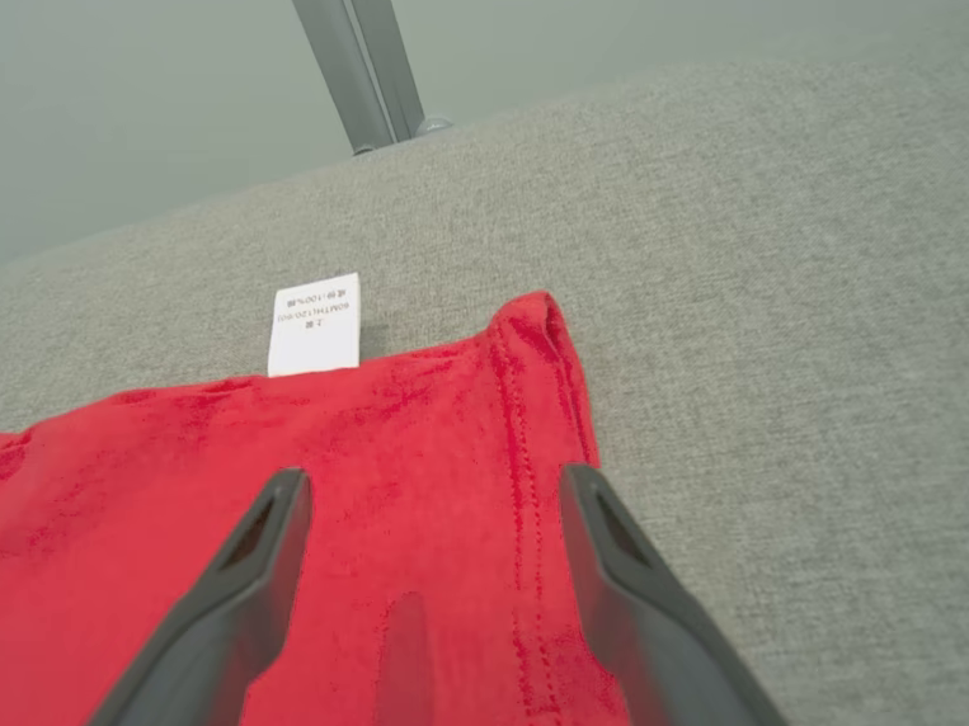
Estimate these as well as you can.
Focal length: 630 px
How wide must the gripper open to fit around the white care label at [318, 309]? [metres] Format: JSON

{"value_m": 0.027}

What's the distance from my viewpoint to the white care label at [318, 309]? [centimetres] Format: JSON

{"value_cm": 18.1}

